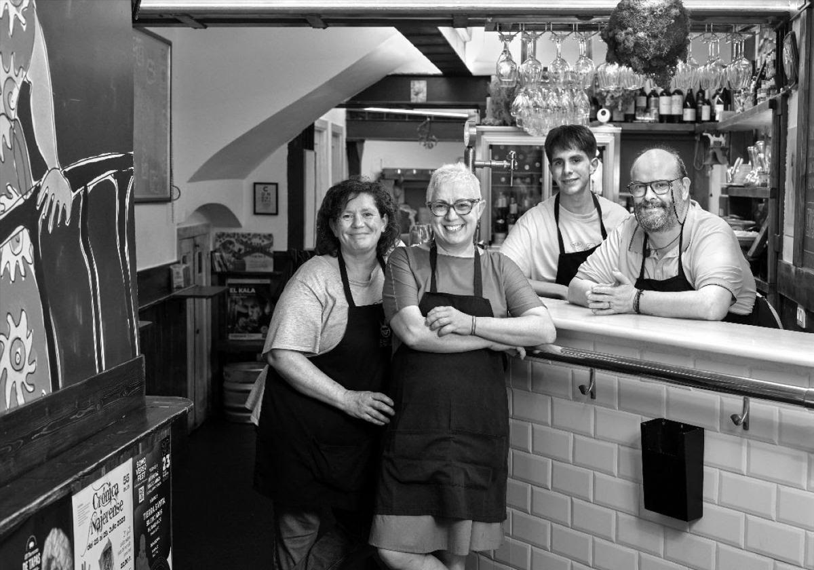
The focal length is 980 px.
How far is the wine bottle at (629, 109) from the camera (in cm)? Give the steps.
Opposite edges: (631, 98), (631, 122)
True size ≈ 16.6 cm
Apparent size = 122 - 98 = 24 px
Depth = focal length × true size / apparent size = 980 × 16.6 / 24 = 677.8 cm
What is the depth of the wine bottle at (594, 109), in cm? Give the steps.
Opposite edges: (594, 96), (594, 121)
True size ≈ 16.9 cm
Apparent size = 121 - 96 = 25 px
Depth = focal length × true size / apparent size = 980 × 16.9 / 25 = 662.5 cm
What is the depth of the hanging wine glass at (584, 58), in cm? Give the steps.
Opposite edges: (587, 32), (583, 89)
True size ≈ 26.0 cm
Apparent size = √((587 - 583)² + (89 - 32)²) = 57 px
Depth = focal length × true size / apparent size = 980 × 26.0 / 57 = 447.0 cm
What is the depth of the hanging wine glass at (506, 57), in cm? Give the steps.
Opposite edges: (510, 33), (505, 87)
True size ≈ 26.0 cm
Apparent size = √((510 - 505)² + (87 - 33)²) = 54 px
Depth = focal length × true size / apparent size = 980 × 26.0 / 54 = 471.9 cm
